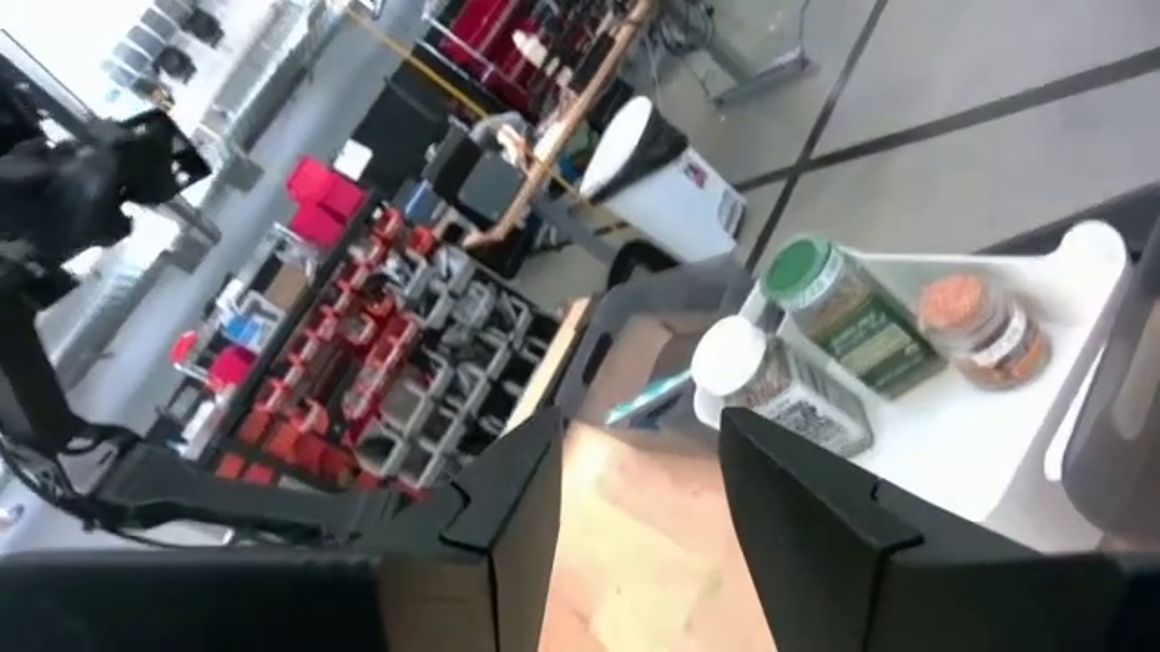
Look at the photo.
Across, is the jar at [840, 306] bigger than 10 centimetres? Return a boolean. false
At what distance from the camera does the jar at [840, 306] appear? roughly 30.4 centimetres
